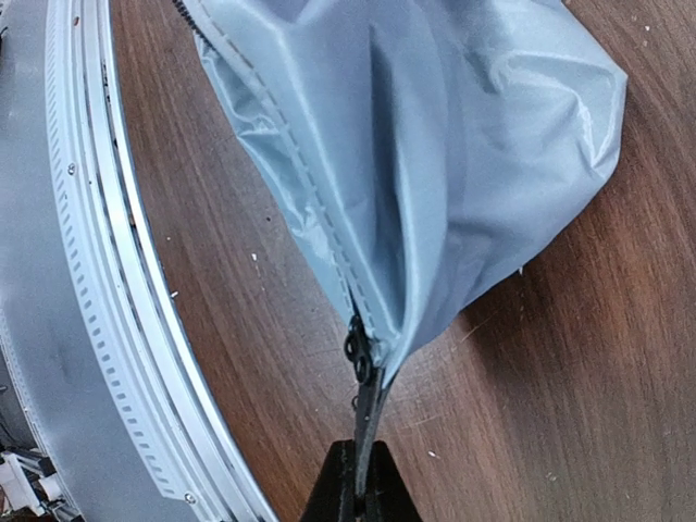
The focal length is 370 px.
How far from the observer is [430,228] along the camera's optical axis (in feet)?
0.211

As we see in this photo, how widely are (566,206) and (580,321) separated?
61 mm

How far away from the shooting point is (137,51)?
200 mm

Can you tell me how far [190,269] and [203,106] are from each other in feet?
0.298

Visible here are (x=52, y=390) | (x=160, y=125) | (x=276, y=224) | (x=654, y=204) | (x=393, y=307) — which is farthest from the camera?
(x=52, y=390)

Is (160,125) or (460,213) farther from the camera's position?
(160,125)

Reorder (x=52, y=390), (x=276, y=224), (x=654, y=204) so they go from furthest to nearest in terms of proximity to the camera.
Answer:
(x=52, y=390) > (x=276, y=224) > (x=654, y=204)

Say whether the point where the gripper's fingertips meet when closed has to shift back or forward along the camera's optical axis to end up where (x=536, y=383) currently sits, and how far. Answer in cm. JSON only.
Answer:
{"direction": "forward", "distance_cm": 3.8}

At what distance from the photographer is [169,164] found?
0.193 meters

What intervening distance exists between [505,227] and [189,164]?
16.9cm

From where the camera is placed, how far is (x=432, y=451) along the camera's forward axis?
0.150 m

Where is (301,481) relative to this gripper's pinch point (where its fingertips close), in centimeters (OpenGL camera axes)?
(-3.1, -7.1, -9.0)

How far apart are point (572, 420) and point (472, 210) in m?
0.109

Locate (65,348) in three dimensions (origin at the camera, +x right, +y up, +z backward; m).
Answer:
(-0.285, -0.089, -0.281)

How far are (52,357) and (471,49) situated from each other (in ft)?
1.493

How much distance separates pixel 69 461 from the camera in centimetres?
34.8

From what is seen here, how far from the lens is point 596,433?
0.120 meters

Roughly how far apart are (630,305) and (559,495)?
0.094 m

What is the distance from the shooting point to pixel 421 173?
0.064 meters

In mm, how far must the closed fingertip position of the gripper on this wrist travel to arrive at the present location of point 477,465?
84

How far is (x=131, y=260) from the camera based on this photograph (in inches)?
8.53

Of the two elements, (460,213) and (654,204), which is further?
(654,204)

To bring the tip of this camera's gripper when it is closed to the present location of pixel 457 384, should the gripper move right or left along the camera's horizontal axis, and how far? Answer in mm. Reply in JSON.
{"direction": "right", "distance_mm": 41}

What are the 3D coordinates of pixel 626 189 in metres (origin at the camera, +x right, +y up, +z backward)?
(0.101, 0.025, -0.109)

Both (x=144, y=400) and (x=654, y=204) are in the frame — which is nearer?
(x=654, y=204)

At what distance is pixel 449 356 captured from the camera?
0.468 ft

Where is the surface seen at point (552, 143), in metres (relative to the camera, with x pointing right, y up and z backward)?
(0.051, 0.030, -0.082)
